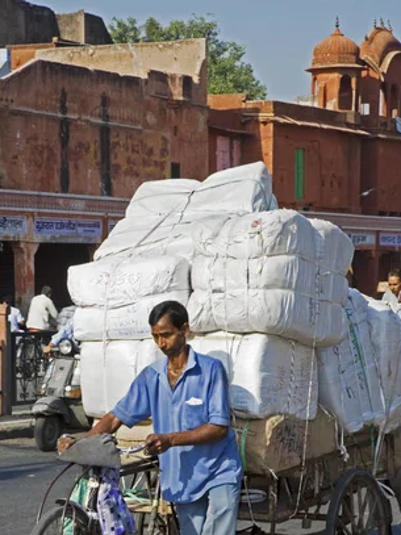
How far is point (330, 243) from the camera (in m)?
6.81
